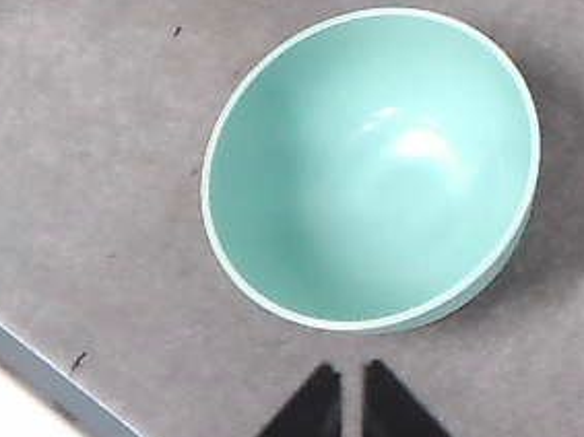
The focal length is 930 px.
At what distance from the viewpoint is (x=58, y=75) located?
453 millimetres

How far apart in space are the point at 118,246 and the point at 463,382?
161 millimetres

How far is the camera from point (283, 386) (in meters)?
0.355

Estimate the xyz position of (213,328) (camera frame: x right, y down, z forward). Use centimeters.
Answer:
(-3.1, 4.4, 37.4)

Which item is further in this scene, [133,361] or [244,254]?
[133,361]

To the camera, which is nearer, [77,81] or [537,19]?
[537,19]

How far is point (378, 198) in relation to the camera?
14.29 inches

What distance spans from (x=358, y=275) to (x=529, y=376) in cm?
7.2

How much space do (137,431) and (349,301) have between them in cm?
10.2

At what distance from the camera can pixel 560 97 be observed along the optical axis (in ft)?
1.161

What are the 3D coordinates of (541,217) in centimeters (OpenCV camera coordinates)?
(9.2, 0.0, 34.0)

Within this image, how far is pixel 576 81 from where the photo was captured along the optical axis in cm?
35.4

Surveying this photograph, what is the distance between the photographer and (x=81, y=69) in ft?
1.475

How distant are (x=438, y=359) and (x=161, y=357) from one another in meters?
0.112

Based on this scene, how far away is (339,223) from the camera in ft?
1.194

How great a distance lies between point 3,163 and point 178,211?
0.328ft

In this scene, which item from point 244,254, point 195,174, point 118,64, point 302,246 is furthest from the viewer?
point 118,64

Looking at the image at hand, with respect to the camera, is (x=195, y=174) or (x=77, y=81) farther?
(x=77, y=81)

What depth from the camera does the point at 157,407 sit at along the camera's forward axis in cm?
37.0

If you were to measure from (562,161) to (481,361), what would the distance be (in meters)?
0.081

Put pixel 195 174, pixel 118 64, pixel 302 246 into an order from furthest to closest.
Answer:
pixel 118 64
pixel 195 174
pixel 302 246

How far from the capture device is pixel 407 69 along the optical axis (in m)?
0.355

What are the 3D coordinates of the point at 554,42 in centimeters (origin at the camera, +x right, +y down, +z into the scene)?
(10.4, -7.0, 36.3)
